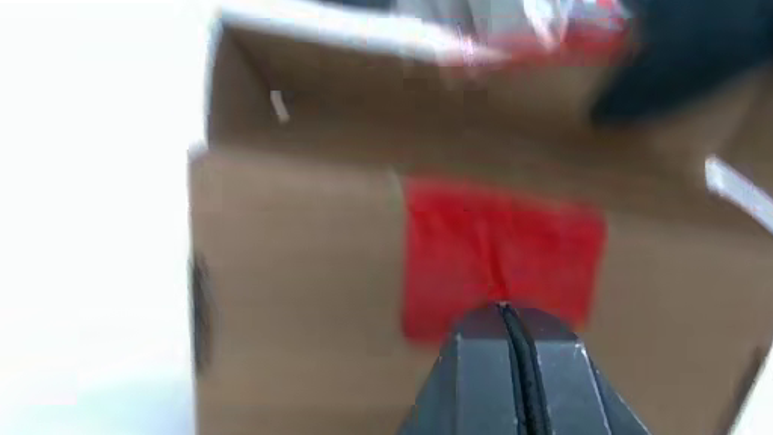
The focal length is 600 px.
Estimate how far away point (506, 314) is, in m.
0.085
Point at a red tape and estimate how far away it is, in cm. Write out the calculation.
Pixel: (482, 245)
Edges: (405, 260), (598, 265)
Apparent size = sqrt((598 - 405)**2 + (265 - 260)**2) = 193 px
Actual size ~ 3.8 cm
Distance from the camera = focal length * actual size / apparent size = 600 * 3.8 / 193 = 11.8 cm
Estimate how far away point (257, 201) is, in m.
0.112
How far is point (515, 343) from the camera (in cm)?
7.6
